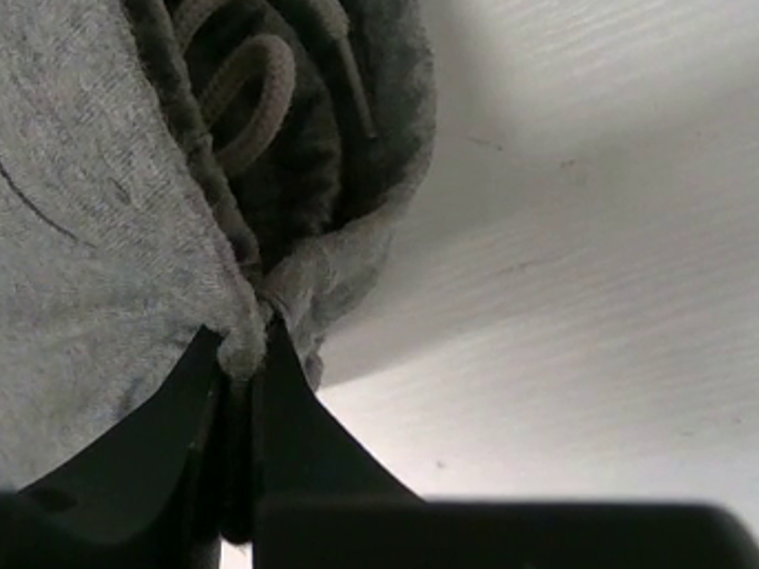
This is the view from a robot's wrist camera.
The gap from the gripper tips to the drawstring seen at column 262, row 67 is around 5.2 centimetres.
